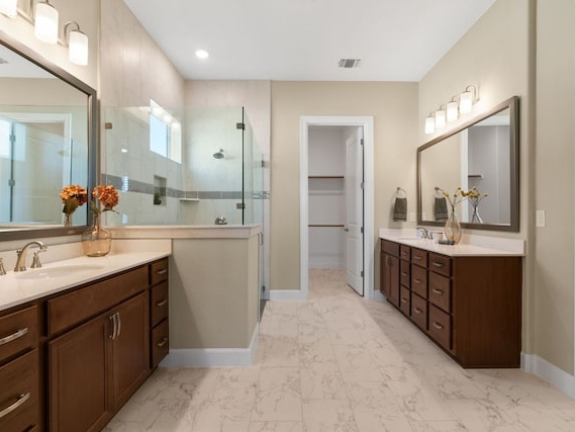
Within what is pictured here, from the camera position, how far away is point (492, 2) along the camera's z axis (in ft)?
8.08

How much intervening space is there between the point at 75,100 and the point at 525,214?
3.23 m

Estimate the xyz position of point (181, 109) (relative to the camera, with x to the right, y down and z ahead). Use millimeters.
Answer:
(-1086, -1092, 3160)

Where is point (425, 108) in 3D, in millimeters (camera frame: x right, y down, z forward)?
(1756, -1356, 3785)

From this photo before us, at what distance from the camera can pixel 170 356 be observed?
2260mm

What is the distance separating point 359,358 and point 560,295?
1.41 m

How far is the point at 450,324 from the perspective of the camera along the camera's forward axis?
2.26 meters

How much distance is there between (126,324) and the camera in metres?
1.70

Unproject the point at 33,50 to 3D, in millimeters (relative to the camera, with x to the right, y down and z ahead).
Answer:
(-1425, -934, 1758)

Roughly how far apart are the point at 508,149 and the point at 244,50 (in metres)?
2.70

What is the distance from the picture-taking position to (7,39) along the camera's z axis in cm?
159

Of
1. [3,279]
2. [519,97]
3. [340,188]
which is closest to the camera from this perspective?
[3,279]

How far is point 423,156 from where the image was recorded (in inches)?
149

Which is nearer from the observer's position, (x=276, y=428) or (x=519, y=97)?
(x=276, y=428)

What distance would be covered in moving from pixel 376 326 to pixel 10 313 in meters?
2.83

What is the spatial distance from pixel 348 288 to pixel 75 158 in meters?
3.74

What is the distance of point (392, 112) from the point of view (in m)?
3.99

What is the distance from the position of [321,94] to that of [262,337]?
120 inches

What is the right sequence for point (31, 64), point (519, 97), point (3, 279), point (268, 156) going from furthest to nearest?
1. point (268, 156)
2. point (519, 97)
3. point (31, 64)
4. point (3, 279)

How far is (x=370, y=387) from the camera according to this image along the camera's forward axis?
1955 millimetres

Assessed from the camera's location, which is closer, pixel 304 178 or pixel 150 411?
pixel 150 411

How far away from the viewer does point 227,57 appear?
3.41 metres

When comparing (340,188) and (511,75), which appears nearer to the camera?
(511,75)
